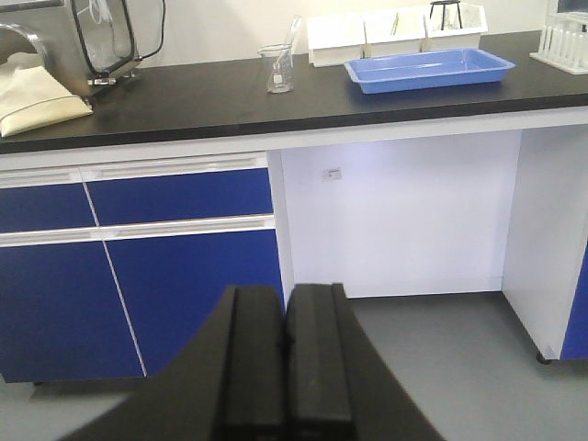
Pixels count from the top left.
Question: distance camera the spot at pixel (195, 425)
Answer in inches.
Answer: around 2.5 in

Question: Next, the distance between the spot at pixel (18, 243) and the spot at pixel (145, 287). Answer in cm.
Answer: around 29.7 cm

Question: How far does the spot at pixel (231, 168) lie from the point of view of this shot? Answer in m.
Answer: around 0.938 m

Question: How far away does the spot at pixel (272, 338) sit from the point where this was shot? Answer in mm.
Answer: around 94 mm

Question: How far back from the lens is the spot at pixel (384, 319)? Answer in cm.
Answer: around 143.5 cm

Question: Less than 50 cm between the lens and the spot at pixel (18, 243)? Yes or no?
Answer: no

